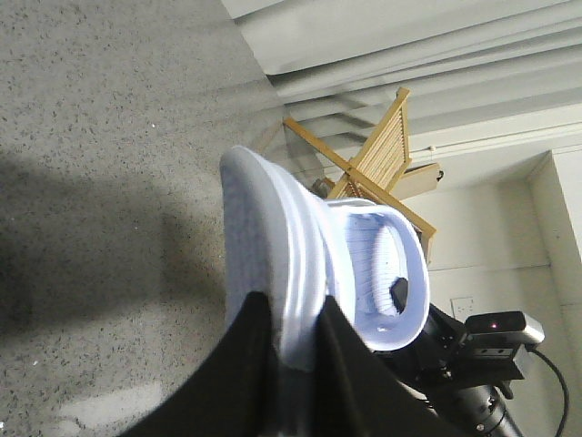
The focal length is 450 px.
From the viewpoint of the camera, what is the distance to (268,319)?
98 millimetres

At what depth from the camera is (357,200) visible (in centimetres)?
35.9

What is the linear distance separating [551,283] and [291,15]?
1.479 m

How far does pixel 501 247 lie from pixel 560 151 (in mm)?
457

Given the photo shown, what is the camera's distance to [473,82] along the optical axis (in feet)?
3.385

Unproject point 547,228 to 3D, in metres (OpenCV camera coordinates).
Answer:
(0.911, 0.098, 1.608)

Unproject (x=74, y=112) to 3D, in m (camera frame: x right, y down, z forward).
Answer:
(-0.159, -0.064, 0.330)

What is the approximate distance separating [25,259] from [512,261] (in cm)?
179.1

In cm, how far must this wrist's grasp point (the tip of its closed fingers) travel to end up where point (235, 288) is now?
2.5

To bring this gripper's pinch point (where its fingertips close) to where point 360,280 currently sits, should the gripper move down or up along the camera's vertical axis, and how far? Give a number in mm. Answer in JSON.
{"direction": "down", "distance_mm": 31}

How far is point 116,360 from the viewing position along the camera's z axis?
33.4 cm

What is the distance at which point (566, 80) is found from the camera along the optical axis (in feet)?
3.449

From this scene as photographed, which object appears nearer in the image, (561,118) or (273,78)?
(273,78)

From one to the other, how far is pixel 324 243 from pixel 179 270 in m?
0.349

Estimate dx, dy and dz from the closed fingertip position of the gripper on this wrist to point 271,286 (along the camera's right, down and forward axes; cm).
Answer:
(-0.4, -1.4, -1.5)

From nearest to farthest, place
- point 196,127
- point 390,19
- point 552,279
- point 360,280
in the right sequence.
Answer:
point 360,280 → point 196,127 → point 390,19 → point 552,279

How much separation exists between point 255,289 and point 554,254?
5.747 feet

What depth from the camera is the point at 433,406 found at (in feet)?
1.247

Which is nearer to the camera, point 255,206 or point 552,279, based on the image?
point 255,206

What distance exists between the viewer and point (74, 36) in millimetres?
344

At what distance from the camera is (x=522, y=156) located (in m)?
1.495

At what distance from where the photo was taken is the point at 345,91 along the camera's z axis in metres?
1.036

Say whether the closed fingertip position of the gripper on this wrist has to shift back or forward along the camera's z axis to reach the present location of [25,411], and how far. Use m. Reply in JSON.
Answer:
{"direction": "forward", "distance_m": 0.135}

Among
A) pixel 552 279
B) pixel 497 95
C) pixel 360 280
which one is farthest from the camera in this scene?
pixel 552 279

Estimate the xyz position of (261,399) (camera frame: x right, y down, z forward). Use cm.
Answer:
(-0.6, 3.8, 8.7)

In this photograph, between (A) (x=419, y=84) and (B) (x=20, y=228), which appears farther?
(A) (x=419, y=84)

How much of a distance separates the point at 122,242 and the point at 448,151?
120.8 cm
